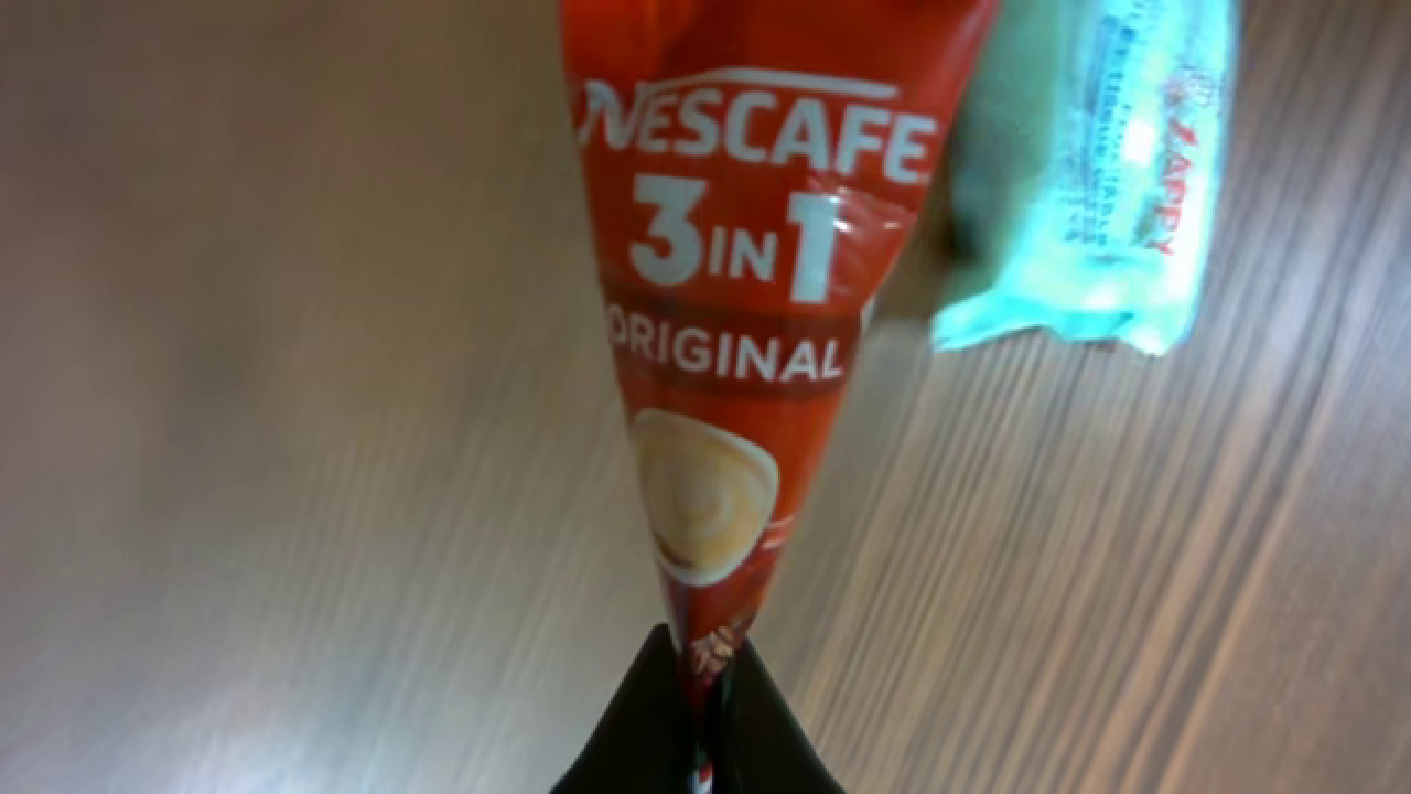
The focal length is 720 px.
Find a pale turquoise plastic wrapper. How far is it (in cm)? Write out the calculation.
Pixel: (1094, 179)
Edges: (954, 161), (1219, 191)
Apparent size = sqrt((1219 - 954)**2 + (191 - 161)**2) = 267 px
Physical size ~ 6.7 cm
Distance from the camera = focal length * physical size / apparent size = 720 * 6.7 / 267 = 18.1 cm
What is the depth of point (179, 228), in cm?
15.2
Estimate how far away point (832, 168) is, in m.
0.064
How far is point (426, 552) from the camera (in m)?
0.174
